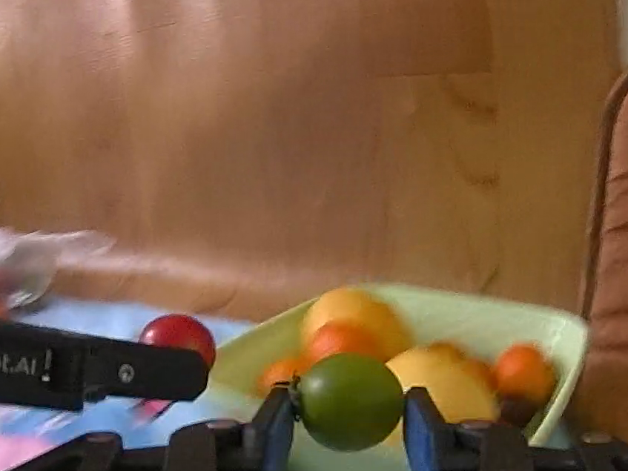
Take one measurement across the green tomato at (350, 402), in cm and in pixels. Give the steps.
Physical size ≈ 2.6 cm
Endpoints: (350, 354), (350, 451)
Size in pixels = 451 - 354 = 97 px
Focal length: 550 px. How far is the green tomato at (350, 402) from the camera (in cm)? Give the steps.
Distance = focal length * physical size / size in pixels = 550 * 2.6 / 97 = 14.7 cm
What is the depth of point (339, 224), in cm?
45.5
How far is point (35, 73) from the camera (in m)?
0.528
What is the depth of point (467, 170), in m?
0.399
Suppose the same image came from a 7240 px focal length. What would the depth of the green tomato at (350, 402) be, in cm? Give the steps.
Distance = focal length * physical size / size in pixels = 7240 * 2.6 / 97 = 194.1 cm
